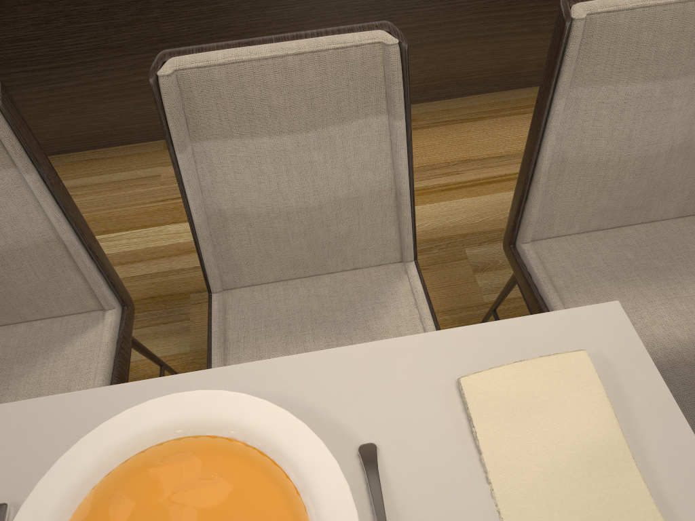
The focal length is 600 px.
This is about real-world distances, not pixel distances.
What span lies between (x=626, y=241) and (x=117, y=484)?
3.20ft

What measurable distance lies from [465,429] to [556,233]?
0.65 metres

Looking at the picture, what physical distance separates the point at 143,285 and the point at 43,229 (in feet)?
2.55

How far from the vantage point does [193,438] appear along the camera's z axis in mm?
601

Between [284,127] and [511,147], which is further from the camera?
[511,147]

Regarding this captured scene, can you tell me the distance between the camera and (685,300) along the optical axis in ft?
3.41

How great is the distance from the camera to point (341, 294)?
3.61ft

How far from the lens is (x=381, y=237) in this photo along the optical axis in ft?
3.61

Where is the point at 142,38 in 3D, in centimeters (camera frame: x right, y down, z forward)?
(-64, -62, 188)

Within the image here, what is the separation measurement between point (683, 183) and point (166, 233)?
1404mm

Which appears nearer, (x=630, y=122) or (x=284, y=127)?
(x=284, y=127)

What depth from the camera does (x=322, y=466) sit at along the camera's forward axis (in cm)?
56

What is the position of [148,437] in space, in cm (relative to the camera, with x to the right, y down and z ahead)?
(-20, 20, 60)

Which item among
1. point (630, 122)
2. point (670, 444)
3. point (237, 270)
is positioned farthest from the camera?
point (237, 270)

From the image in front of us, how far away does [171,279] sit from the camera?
5.71ft

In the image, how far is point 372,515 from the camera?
561mm

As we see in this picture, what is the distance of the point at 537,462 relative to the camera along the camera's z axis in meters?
0.57

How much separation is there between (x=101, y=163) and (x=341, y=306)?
138 cm

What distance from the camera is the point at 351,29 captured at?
0.87 meters

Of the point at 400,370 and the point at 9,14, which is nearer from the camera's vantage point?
the point at 400,370

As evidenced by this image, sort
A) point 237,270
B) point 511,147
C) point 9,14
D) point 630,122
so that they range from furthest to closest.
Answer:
1. point 511,147
2. point 9,14
3. point 237,270
4. point 630,122

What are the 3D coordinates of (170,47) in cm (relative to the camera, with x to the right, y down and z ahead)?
(-56, -60, 192)

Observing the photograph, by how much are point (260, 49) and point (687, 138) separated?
75 centimetres
